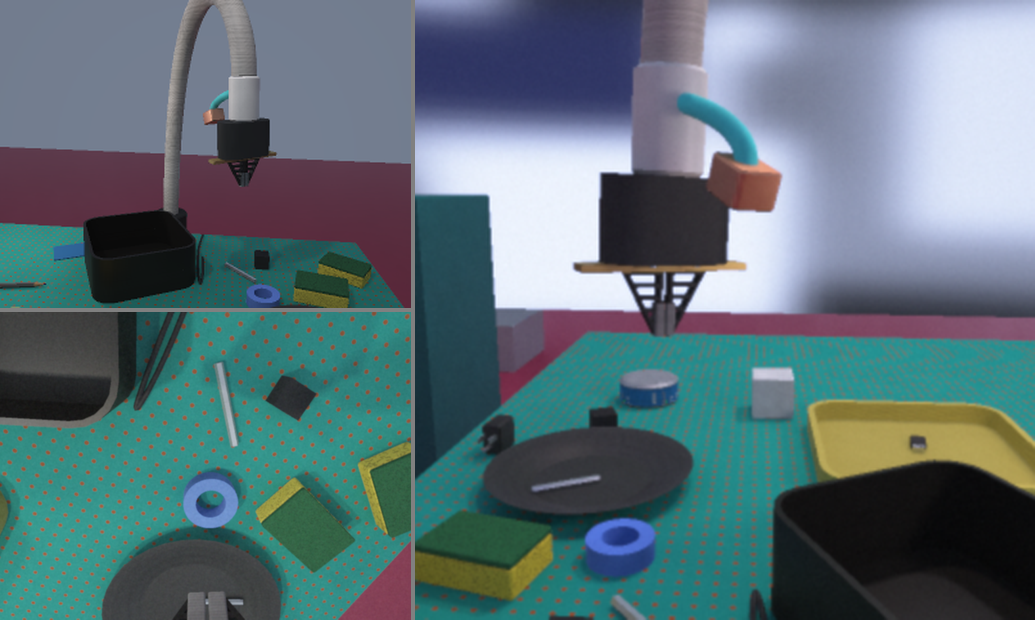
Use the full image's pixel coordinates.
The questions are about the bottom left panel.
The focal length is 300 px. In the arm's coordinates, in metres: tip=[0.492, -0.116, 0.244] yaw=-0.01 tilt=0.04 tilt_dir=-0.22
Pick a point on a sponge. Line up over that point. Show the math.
Sponge: at (304, 526)
Going straight down, the gripper lands at: (192, 452)
Error right in the image ≈ 0.112 m
Error up in the image ≈ -0.078 m
Image right, in the arm's axes = (cos(yaw), sin(yaw)) = (cos(-0.01), sin(-0.01)) = (1.000, -0.010)
Image up, in the arm's axes = (-sin(yaw), cos(yaw)) = (0.010, 1.000)
Move = error right × image right + error up × image up = 0.112 × (1.000, -0.010) + (-0.078) × (0.010, 1.000) = (0.111, -0.079) m
New position = tip + move = (0.492, -0.116) + (0.111, -0.079) = (0.603, -0.195) m
Length of the move = √(0.111² + (-0.079)²) = 0.136 m
Already lined up (within 0.02 m)? 0.136 ≥ 0.02, so no
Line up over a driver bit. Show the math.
Driver bit: at (226, 403)
Going straight down, the gripper lands at: (192, 452)
Error right in the image ≈ 0.035 m
Error up in the image ≈ 0.050 m
Image right, in the arm's axes = (cos(yaw), sin(yaw)) = (cos(-0.01), sin(-0.01)) = (1.000, -0.010)
Image up, in the arm's axes = (-sin(yaw), cos(yaw)) = (0.010, 1.000)
Move = error right × image right + error up × image up = 0.035 × (1.000, -0.010) + 0.050 × (0.010, 1.000) = (0.036, 0.050) m
New position = tip + move = (0.492, -0.116) + (0.036, 0.050) = (0.528, -0.066) m
Length of the move = √(0.036² + 0.050²) = 0.062 m
Already lined up (within 0.02 m)? 0.062 ≥ 0.02, so no
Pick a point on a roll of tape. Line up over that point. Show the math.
Roll of tape: at (214, 513)
Going straight down, the gripper lands at: (192, 452)
Error right in the image ≈ 0.020 m
Error up in the image ≈ -0.068 m
Image right, in the arm's axes = (cos(yaw), sin(yaw)) = (cos(-0.01), sin(-0.01)) = (1.000, -0.010)
Image up, in the arm's axes = (-sin(yaw), cos(yaw)) = (0.010, 1.000)
Move = error right × image right + error up × image up = 0.020 × (1.000, -0.010) + (-0.068) × (0.010, 1.000) = (0.019, -0.068) m
New position = tip + move = (0.492, -0.116) + (0.019, -0.068) = (0.511, -0.184) m
Length of the move = √(0.019² + (-0.068)²) = 0.071 m
Already lined up (within 0.02 m)? 0.071 ≥ 0.02, so no
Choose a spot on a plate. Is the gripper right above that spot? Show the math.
Plate: at (185, 572)
Going straight down, the gripper lands at: (192, 452)
Error right in the image ≈ -0.015 m
Error up in the image ≈ -0.151 m
Image right, in the arm's axes = (cos(yaw), sin(yaw)) = (cos(-0.01), sin(-0.01)) = (1.000, -0.010)
Image up, in the arm's axes = (-sin(yaw), cos(yaw)) = (0.010, 1.000)
Move = error right × image right + error up × image up = -0.015 × (1.000, -0.010) + (-0.151) × (0.010, 1.000) = (-0.017, -0.151) m
New position = tip + move = (0.492, -0.116) + (-0.017, -0.151) = (0.475, -0.267) m
Length of the move = √((-0.017)² + (-0.151)²) = 0.152 m
Lined up (within 0.02 m)? 0.152 ≥ 0.02, so no
